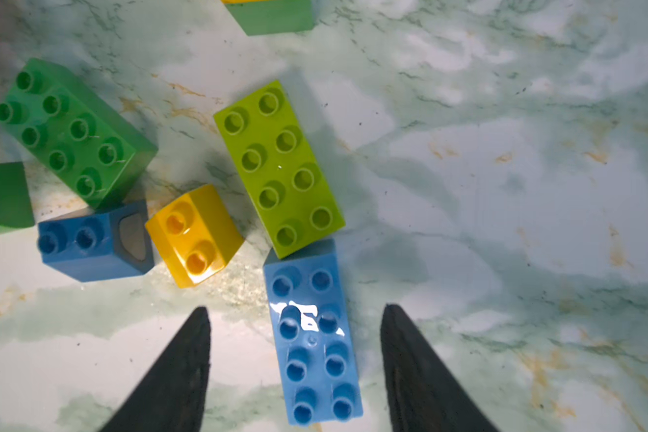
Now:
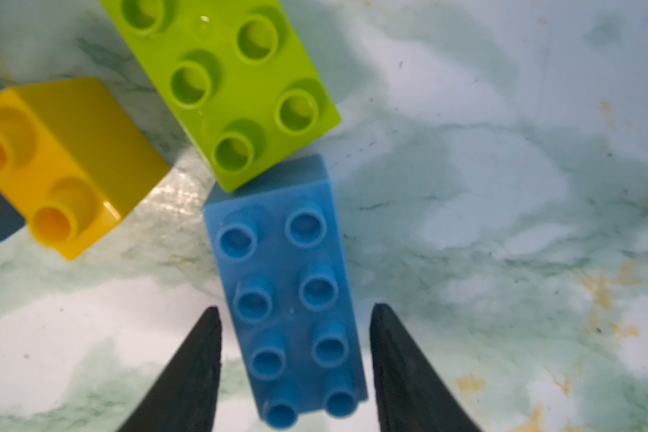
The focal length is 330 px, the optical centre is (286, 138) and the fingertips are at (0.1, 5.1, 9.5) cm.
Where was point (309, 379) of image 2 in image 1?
[322, 388]
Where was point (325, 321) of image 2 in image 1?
[332, 346]
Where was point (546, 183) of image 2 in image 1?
[485, 279]
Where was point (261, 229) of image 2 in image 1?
[295, 280]
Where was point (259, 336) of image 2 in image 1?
[290, 353]
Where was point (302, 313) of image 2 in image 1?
[318, 339]
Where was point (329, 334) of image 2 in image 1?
[335, 355]
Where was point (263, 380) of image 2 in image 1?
[291, 385]
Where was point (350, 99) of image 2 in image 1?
[354, 210]
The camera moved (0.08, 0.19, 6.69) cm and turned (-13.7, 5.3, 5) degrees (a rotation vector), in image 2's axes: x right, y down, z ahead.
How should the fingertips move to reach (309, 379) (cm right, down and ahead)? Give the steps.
Same point in image 1: (322, 388)
Lens distortion: small
With the camera's turn undone = (322, 388) rotated by (13.7, -5.3, -5) degrees = (304, 278)
Parallax in y = 278 - 379 = -101 px
Pixels from centre = 278 - 138 = 140 px
Depth = (focal length · move down - pixels from centre · move ahead) / parallax = (330 · 0.19 - 140 · 6.69) / (-101) = (62.7 - 936.6) / (-101) = -873.9 / (-101) = 8.7 cm
Right of the camera ≈ 0.6 cm
Down from the camera ≈ 5.9 cm
Offset = (right, down, depth) - fingertips = (0.6, 5.9, 8.7) - (0.1, 5.1, 9.5) = (0.5, 0.8, -0.8) cm
Between the fingers? yes
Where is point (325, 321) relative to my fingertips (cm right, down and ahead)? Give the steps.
Same point in image 1: (332, 346)
Lens distortion: small, but non-square pixels can throw off triangulation
Depth ≈ 8.1 cm
Right of the camera ≈ 0.9 cm
Down from the camera ≈ 4.2 cm
Offset = (right, down, depth) - fingertips = (0.9, 4.2, 8.1) - (0.1, 5.1, 9.5) = (0.8, -0.9, -1.4) cm
Between the fingers? maybe
